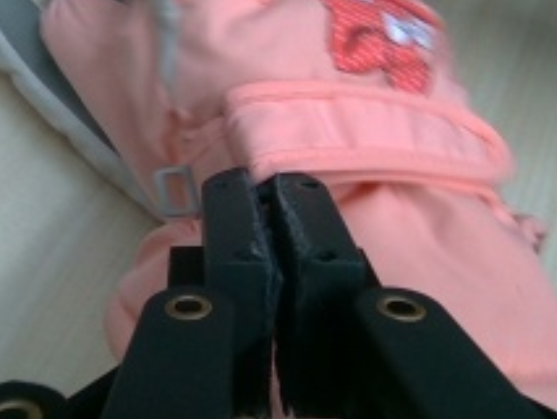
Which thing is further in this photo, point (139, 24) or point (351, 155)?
point (139, 24)

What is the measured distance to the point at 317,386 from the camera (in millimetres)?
84

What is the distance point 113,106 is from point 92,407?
0.127 m

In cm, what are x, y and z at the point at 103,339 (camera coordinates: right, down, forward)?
(-5.6, 4.1, 17.7)

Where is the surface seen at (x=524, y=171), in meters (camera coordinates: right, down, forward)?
(0.108, -0.017, 0.266)

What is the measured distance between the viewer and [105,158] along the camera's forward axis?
0.614 ft

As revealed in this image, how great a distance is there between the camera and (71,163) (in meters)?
0.196

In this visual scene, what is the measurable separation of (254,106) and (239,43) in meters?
0.032

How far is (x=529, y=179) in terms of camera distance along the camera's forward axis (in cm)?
26.5

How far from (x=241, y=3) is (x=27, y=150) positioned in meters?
0.095

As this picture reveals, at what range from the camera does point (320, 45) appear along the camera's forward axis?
156 millimetres

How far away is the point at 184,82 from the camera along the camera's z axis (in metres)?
0.149

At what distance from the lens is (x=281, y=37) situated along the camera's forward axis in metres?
0.152

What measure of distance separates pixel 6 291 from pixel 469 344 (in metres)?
0.150

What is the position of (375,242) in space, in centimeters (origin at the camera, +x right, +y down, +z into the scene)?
(2.0, 0.7, 12.7)

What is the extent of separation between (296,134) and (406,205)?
33 mm

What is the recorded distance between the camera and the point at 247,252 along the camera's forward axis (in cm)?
8.2

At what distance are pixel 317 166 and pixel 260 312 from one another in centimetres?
5.0

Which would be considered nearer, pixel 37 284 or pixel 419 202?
pixel 419 202

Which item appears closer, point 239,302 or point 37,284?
point 239,302

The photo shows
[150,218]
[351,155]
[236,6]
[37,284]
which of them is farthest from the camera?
[150,218]

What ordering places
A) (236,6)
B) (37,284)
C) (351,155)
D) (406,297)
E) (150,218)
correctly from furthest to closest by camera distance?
(150,218)
(37,284)
(236,6)
(351,155)
(406,297)

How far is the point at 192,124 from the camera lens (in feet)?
0.480
